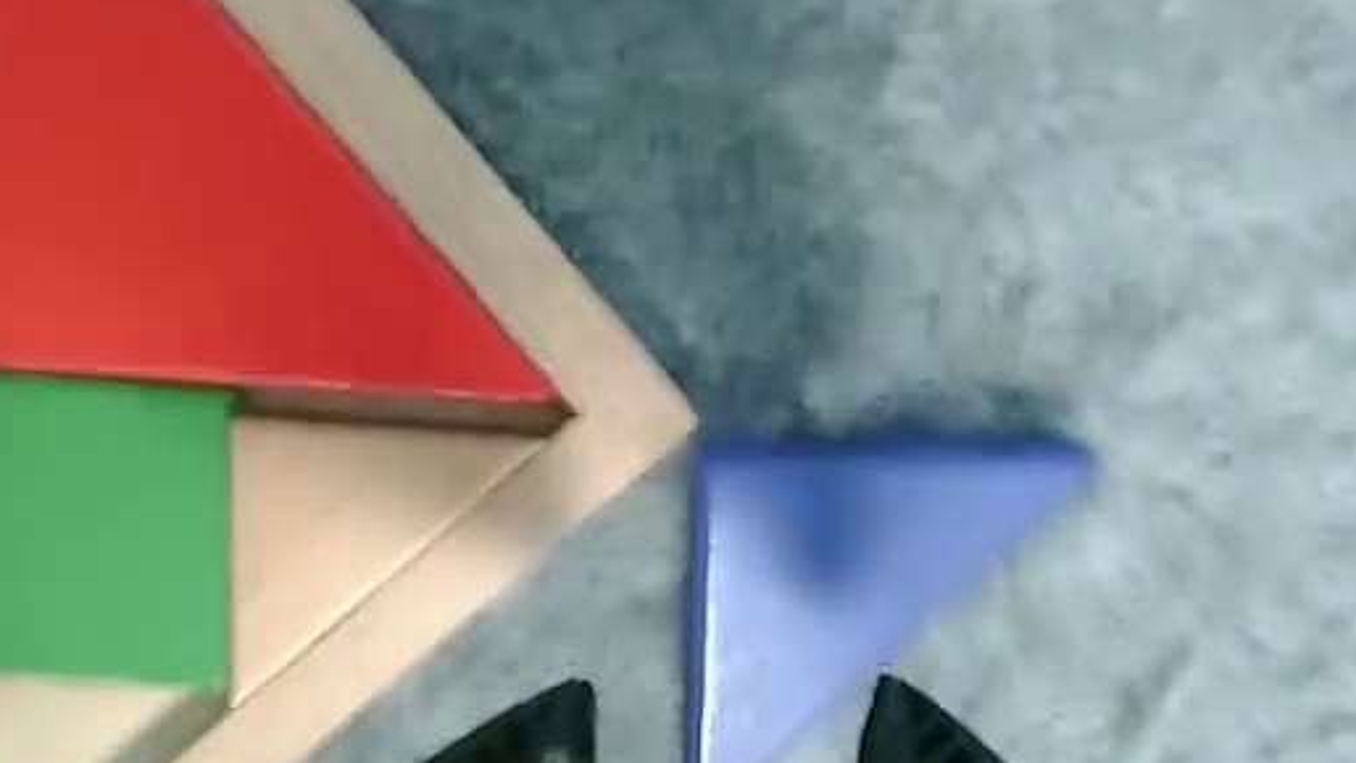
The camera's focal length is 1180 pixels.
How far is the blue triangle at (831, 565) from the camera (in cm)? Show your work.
Real size: about 3.5 cm
Endpoints: (718, 432), (901, 646)
Apparent size = sqrt((901 - 718)^2 + (646 - 432)^2) = 282 px
Distance = focal length * real size / apparent size = 1180 * 3.5 / 282 = 14.6 cm
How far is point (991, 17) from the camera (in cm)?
13.3
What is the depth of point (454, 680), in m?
0.149
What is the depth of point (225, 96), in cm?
12.2
